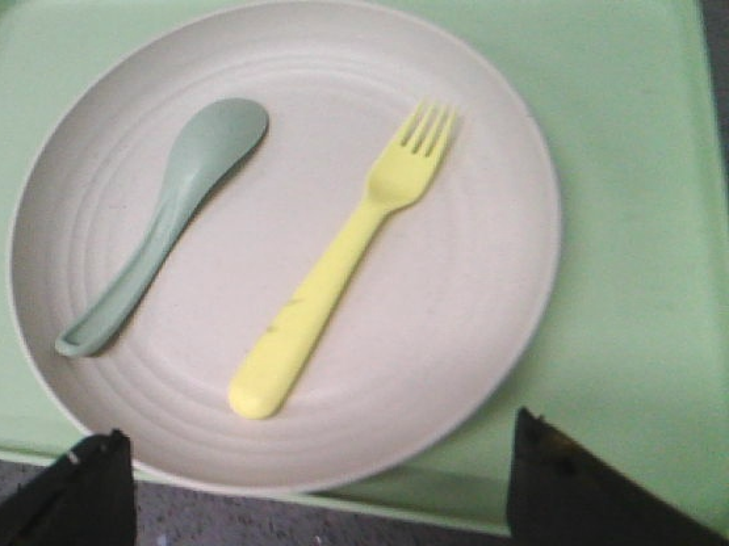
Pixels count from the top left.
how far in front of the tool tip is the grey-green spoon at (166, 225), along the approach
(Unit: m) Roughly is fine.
0.18

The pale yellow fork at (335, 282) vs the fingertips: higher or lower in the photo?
higher

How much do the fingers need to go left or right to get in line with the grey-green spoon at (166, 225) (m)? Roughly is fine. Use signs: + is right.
-0.07

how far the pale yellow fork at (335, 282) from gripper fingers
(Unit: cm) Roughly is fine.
15

